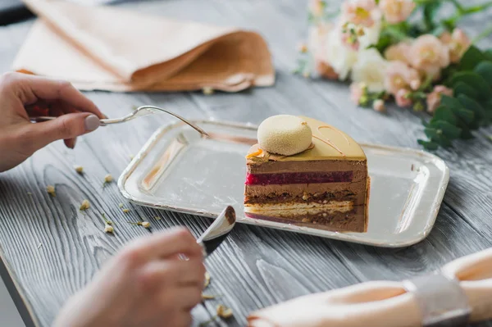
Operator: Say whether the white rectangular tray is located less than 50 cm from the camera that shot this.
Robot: No
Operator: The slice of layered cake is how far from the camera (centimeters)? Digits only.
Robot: 66.4
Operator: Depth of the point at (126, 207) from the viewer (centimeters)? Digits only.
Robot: 66.8
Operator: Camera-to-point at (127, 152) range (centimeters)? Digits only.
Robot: 74.6
